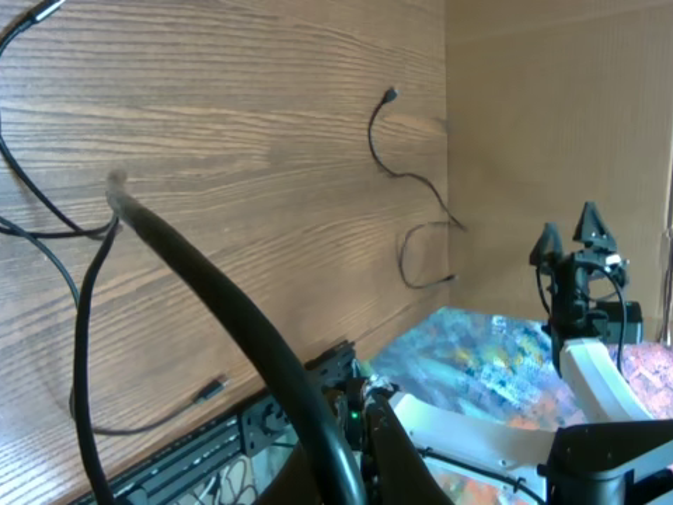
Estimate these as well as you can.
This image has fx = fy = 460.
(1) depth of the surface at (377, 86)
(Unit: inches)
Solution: 30.7 in
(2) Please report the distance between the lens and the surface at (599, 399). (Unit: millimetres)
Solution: 511 mm
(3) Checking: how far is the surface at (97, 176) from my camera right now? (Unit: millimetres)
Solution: 442 mm
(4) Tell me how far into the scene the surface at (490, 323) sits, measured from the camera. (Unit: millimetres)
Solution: 1058 mm
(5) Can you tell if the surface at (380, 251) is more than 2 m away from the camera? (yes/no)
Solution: no
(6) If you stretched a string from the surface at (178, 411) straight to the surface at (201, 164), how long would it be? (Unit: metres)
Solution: 0.284 m
